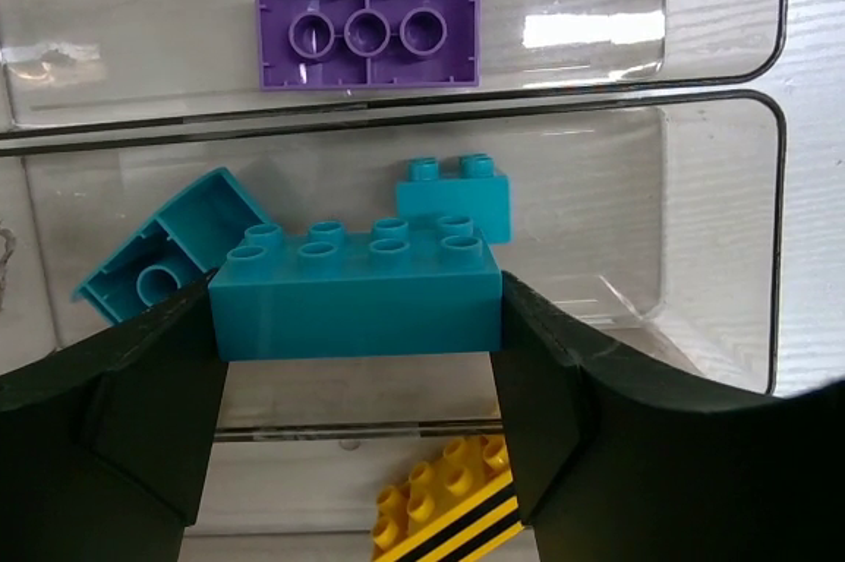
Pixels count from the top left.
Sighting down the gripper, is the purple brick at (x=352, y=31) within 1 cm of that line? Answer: No
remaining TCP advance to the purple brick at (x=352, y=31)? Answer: 0.06 m
